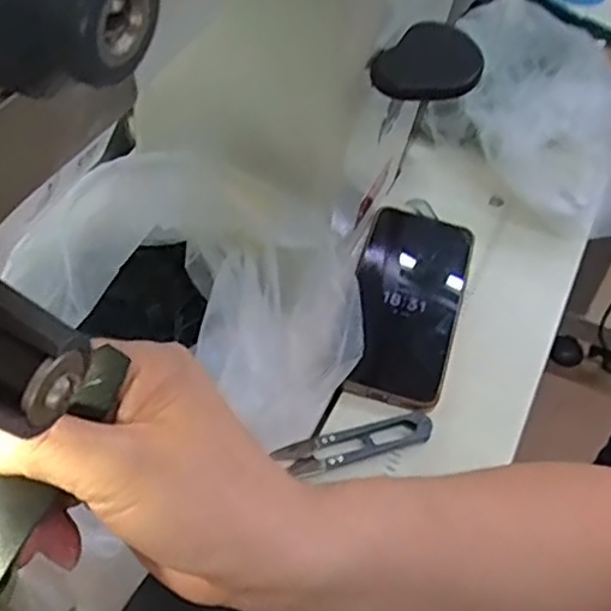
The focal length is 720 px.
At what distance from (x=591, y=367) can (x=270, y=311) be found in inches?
44.10

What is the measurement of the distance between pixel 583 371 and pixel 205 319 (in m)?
1.129

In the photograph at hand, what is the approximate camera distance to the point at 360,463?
1.425ft

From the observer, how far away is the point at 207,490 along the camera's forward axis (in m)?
0.229

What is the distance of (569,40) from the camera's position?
0.573 m

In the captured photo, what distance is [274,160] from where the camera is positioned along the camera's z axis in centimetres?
38.4

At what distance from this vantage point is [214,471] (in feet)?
0.766

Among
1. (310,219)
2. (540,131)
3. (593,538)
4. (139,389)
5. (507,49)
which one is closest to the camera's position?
(139,389)

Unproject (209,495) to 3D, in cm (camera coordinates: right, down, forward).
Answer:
(-3.0, 6.0, 22.9)

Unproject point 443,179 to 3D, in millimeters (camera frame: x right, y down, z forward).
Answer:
(114, -104, 588)

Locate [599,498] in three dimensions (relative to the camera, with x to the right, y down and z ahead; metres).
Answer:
(0.141, 0.092, 0.343)

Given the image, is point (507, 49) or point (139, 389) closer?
point (139, 389)

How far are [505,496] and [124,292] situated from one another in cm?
26.2

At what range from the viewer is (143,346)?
24.8 cm

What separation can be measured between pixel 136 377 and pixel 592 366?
1288 millimetres

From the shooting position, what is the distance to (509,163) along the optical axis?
558mm

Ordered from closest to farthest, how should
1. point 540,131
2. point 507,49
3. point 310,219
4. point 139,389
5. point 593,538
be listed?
1. point 139,389
2. point 593,538
3. point 310,219
4. point 540,131
5. point 507,49

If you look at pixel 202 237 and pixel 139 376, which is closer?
pixel 139 376

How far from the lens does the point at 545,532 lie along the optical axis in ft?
1.072

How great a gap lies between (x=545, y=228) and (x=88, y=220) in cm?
36.0

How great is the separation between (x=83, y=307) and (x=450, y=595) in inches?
7.83

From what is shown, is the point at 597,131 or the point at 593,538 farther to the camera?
the point at 597,131

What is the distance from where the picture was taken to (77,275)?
1.067 ft
